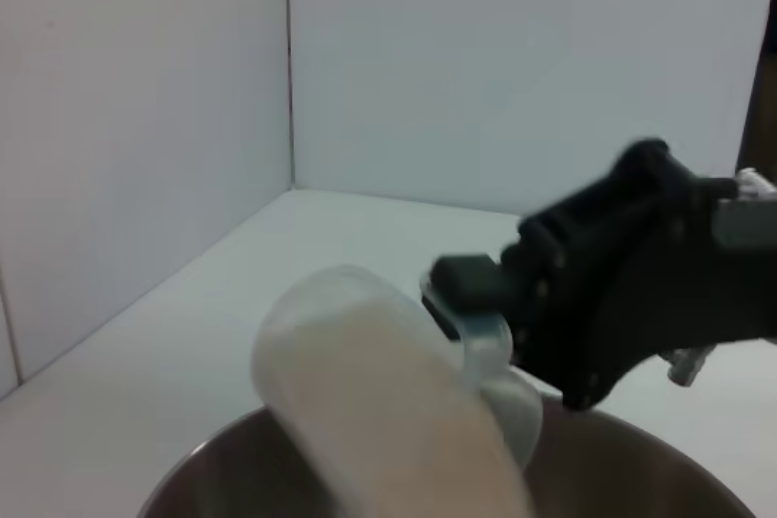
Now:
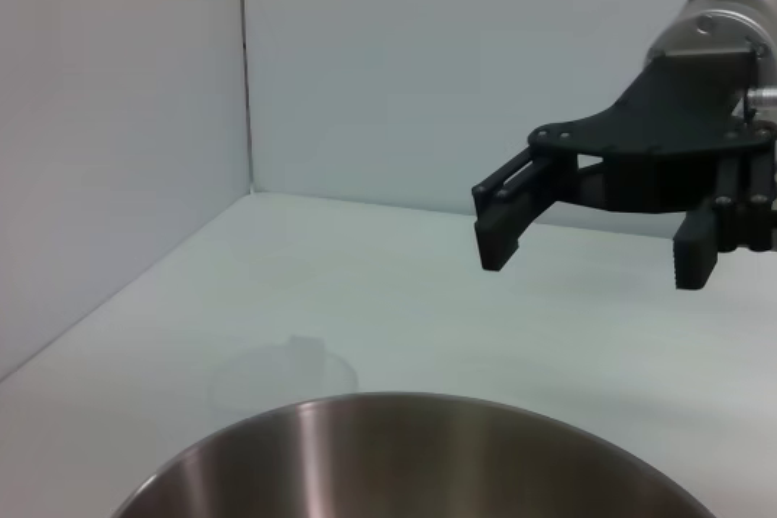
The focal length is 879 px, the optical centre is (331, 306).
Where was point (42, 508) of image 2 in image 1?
[90, 482]
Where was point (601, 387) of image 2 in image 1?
[631, 382]
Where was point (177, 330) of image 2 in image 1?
[218, 319]
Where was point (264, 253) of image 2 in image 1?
[302, 248]
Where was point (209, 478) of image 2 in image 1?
[249, 451]
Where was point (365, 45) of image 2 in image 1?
[405, 46]
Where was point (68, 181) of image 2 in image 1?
[118, 174]
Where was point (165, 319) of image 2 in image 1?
[207, 308]
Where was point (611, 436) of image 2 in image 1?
[639, 429]
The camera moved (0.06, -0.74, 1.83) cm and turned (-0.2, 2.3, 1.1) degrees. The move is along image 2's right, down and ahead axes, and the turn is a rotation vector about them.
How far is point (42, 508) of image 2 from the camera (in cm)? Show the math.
In image 1: (90, 482)
Lens distortion: small
With the camera's turn undone = (90, 482) rotated by (0.2, -2.3, -1.1) degrees = (55, 486)
Shift in y = 486 - 508 = -22 px
Pixels from centre = 486 - 306 = 180 px
Depth = (focal length * move down - pixels from centre * move ahead) / shift = (879 * (-0.74) - 180 * 1.83) / (-22) = (-650.46 - 329.4) / (-22) = -979.86 / (-22) = 44.5 cm
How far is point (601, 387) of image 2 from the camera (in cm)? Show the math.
In image 1: (631, 382)
Lens distortion: small
With the camera's turn undone = (631, 382) rotated by (0.2, -2.3, -1.1) degrees = (593, 373)
Shift in y = 373 - 387 = -14 px
Pixels from centre = 373 - 306 = 67 px
Depth = (focal length * move down - pixels from centre * move ahead) / shift = (879 * (-0.74) - 67 * 1.83) / (-14) = (-650.46 - 122.61) / (-14) = -773.07 / (-14) = 55.2 cm
